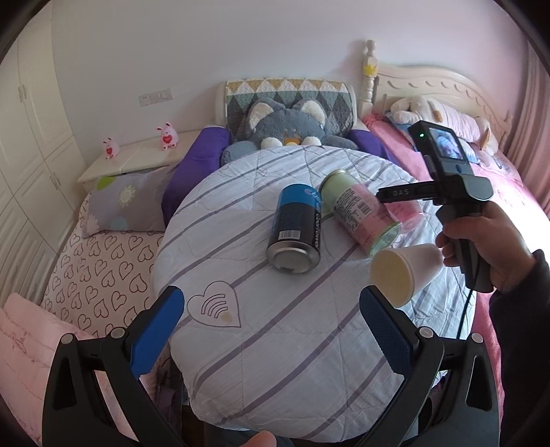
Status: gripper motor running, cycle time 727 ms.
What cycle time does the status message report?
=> The reported cycle time is 727 ms.
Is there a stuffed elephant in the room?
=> Yes, there is a grey stuffed elephant in the room.
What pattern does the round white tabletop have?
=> Grey diagonal stripes
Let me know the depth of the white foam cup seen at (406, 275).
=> 18.8 cm
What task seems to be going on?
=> Handling containers on a table
